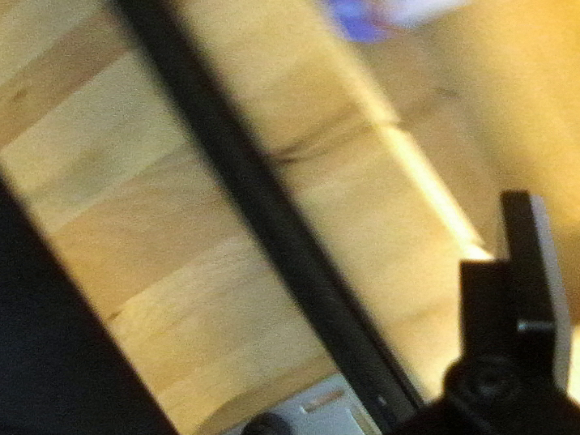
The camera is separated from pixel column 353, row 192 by 43.2 cm.
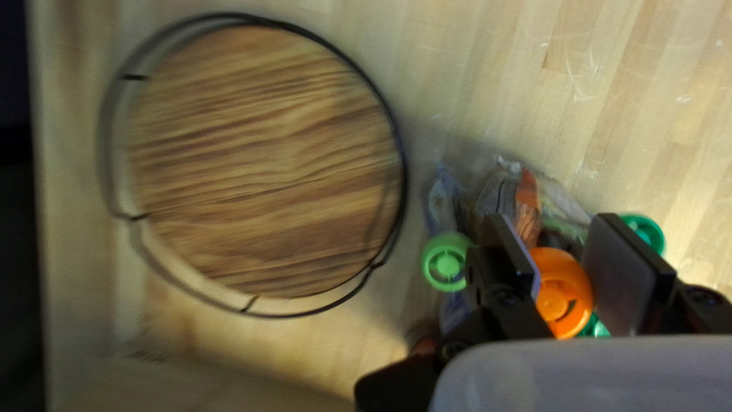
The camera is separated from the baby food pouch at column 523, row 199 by 19.8 cm.
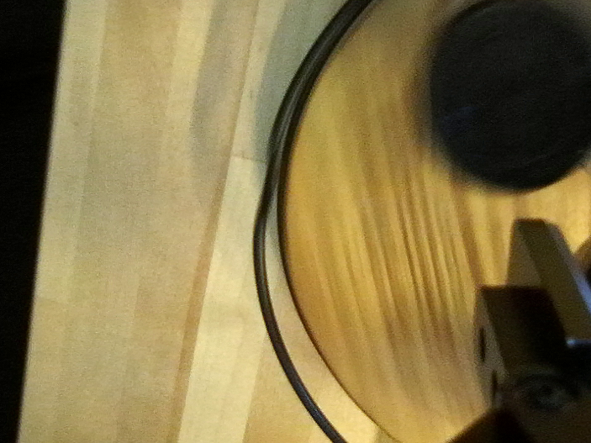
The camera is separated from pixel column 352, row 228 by 32.1 cm.
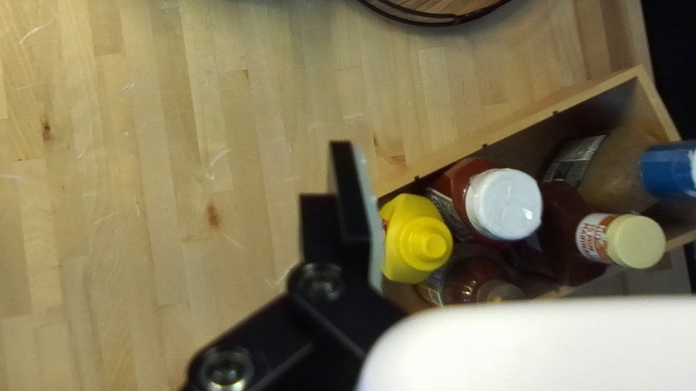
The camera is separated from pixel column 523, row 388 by 8.3 cm.
